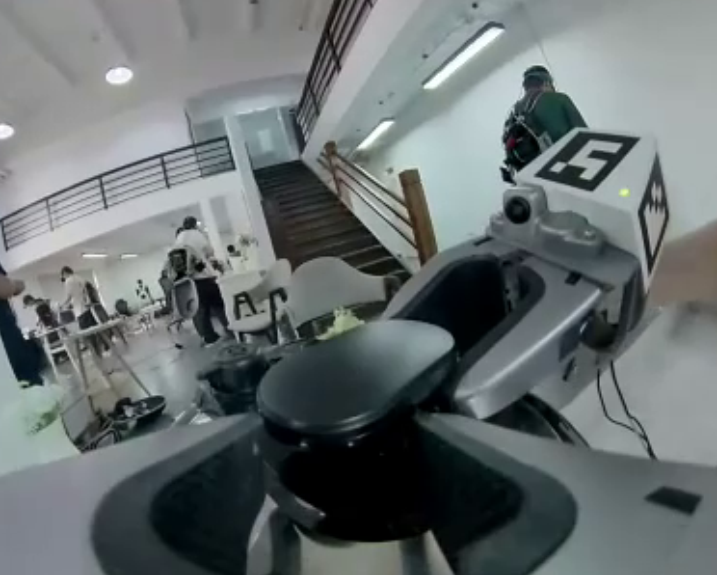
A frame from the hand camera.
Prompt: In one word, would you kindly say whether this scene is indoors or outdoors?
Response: Indoors

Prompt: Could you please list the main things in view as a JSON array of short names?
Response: ["staircase", "railings", "people", "chairs", "tables", "ceiling lights", "gripper", "black-and-white marker cube"]

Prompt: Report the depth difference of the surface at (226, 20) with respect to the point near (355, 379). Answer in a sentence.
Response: Relative to the point near (355, 379), the surface at (226, 20) is further back by 13.8 feet.

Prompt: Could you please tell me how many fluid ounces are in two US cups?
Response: 16 US fluid ounces

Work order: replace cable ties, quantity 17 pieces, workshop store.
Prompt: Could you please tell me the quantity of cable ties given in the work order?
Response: 17 pieces

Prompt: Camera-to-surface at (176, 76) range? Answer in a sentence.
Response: The camera's distance to the surface at (176, 76) comes out to 15.2 feet.

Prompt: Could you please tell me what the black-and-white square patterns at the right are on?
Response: The black-and-white square patterns are on the faces of a white box.

